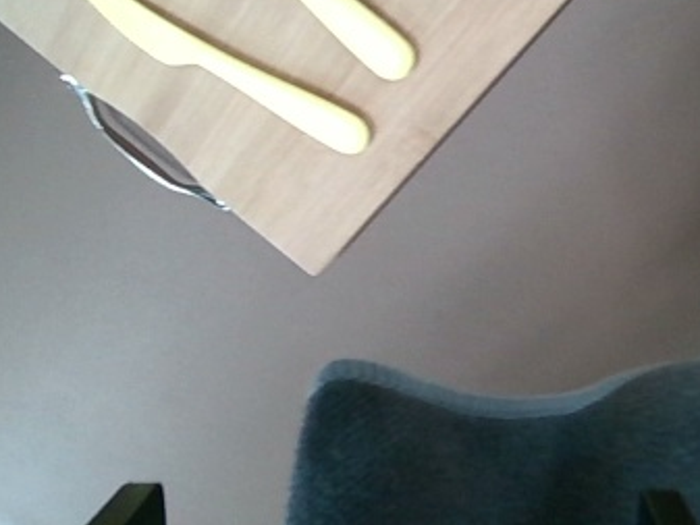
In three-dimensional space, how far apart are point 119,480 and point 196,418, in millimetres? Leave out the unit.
108
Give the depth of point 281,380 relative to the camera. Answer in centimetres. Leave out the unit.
52.2
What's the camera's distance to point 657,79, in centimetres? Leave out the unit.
34.5
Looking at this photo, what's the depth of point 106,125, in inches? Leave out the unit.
18.5
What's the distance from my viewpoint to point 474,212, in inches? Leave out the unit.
16.2
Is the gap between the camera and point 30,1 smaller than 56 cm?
yes
